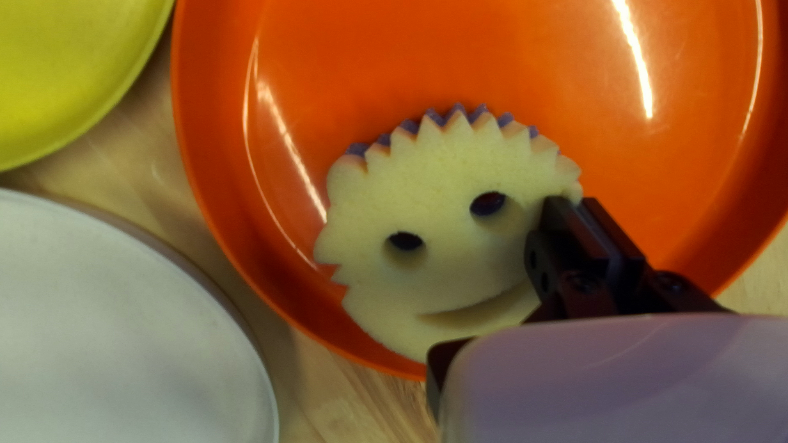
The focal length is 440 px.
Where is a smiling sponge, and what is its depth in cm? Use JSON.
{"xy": [439, 191], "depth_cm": 15.1}
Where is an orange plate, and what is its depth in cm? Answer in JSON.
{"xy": [644, 79], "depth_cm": 18.1}
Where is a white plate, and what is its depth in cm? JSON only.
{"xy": [132, 368], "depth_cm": 23.9}
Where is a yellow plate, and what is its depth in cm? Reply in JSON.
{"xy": [78, 43], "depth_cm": 17.0}
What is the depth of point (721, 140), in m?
0.192
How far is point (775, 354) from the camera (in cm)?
7.2
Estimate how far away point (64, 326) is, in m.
0.227
